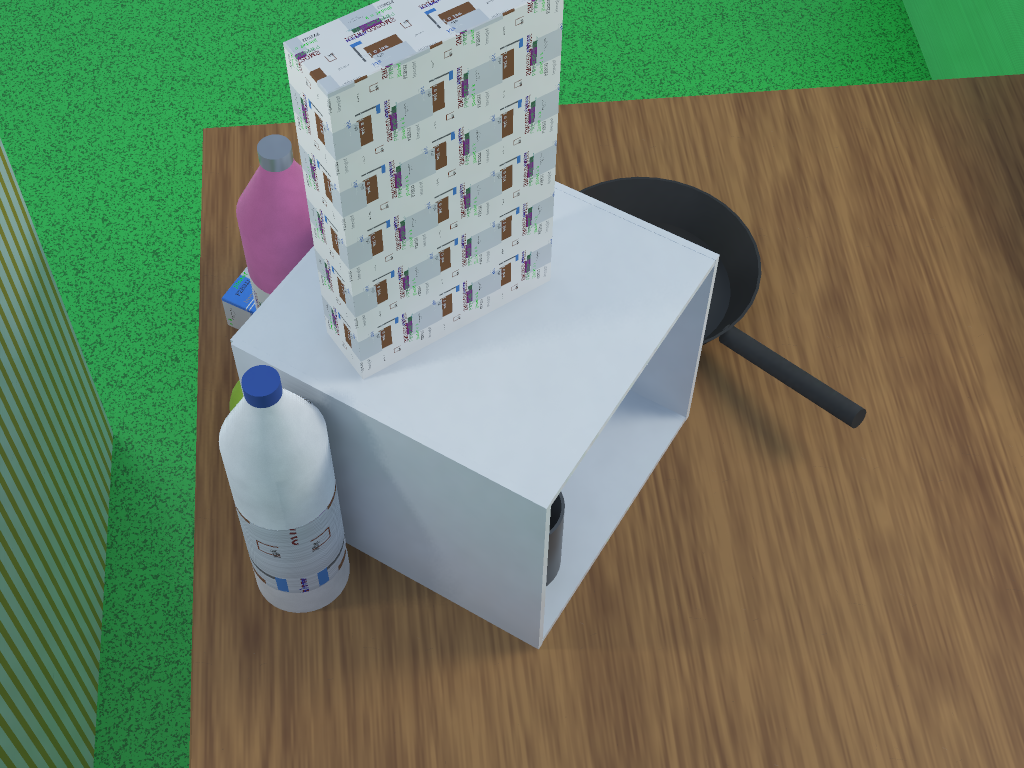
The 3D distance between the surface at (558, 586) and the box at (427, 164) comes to 0.48 m.
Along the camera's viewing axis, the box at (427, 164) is 1.08 m out.
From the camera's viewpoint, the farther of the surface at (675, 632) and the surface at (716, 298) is the surface at (716, 298).
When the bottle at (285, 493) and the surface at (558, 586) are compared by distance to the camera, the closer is the bottle at (285, 493).
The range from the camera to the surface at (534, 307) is 1.27 m.
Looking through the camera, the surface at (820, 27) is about 2.78 m away.
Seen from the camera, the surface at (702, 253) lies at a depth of 1.31 m.
